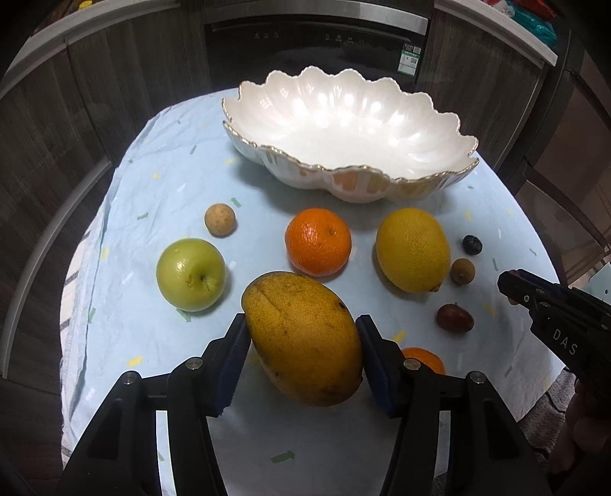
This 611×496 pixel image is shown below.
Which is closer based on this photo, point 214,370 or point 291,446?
point 214,370

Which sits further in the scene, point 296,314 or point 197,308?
point 197,308

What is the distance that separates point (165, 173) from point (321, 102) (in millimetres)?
236

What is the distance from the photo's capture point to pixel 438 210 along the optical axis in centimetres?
21.2

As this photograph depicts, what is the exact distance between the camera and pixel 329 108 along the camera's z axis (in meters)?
0.290

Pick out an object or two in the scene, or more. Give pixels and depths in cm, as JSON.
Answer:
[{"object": "lemon", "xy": [413, 250], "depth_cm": 13.3}, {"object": "tablecloth", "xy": [153, 198], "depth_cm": 20.8}, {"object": "bowl", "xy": [344, 179], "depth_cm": 14.6}, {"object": "round orange", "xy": [319, 240], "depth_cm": 14.5}, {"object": "mango", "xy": [301, 336], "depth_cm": 9.3}, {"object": "apple", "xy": [191, 273], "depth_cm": 12.6}]

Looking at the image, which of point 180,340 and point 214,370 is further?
point 180,340

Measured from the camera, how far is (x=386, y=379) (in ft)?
0.226

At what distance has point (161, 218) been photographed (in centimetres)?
19.4

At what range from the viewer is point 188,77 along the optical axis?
1.584ft

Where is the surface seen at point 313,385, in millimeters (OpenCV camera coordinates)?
(5, 51, 85)

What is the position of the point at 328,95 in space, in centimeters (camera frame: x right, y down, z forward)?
(3.9, -24.5, 28.5)

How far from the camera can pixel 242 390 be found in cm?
12.6

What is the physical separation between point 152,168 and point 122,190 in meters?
0.047

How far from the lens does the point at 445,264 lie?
0.133 m

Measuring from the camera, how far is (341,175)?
143 mm

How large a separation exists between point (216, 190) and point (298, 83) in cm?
20.9

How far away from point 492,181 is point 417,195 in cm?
22.0
